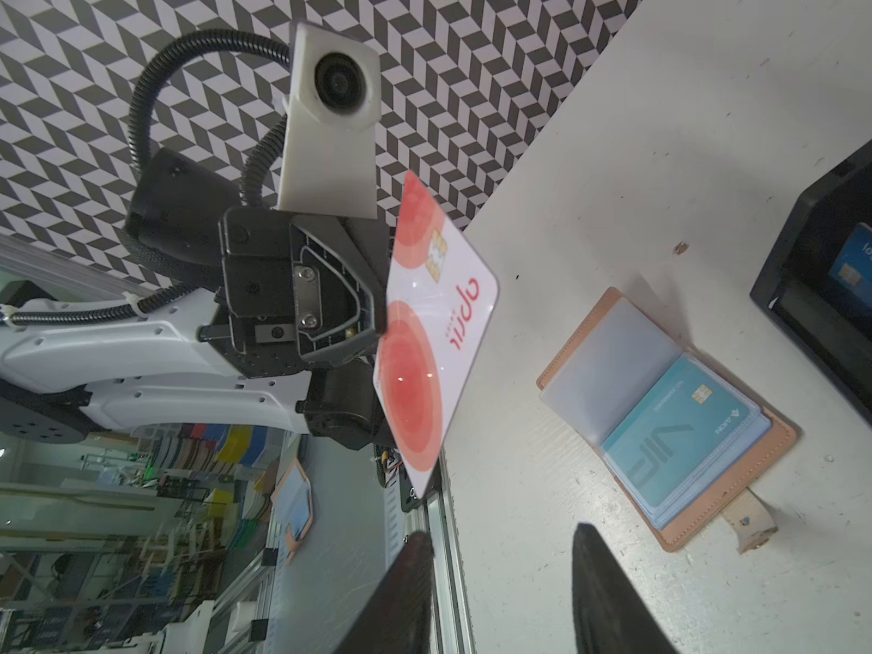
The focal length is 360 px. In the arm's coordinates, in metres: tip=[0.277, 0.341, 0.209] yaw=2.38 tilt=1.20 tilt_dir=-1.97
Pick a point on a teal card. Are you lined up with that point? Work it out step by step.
Teal card: pixel (676, 430)
Spot straight below the gripper: (700, 581)
Error right in the image ≈ 0.013 m, after correcting for the viewing angle (in raw pixels, the point is left of the landing spot)
Error up in the image ≈ 0.081 m
Image right, in the arm's axes = (cos(yaw), sin(yaw)) = (cos(2.38), sin(2.38)) = (-0.724, 0.690)
Image up, in the arm's axes = (-sin(yaw), cos(yaw)) = (-0.690, -0.724)
Move = error right × image right + error up × image up = 0.013 × (-0.724, 0.690) + 0.081 × (-0.690, -0.724) = (-0.065, -0.050) m
New position = tip + move = (0.277, 0.341) + (-0.065, -0.050) = (0.212, 0.291) m
Length of the move = √((-0.065)² + (-0.050)²) = 0.082 m
Lined up (within 0.02 m)? 0.082 ≥ 0.02, so no
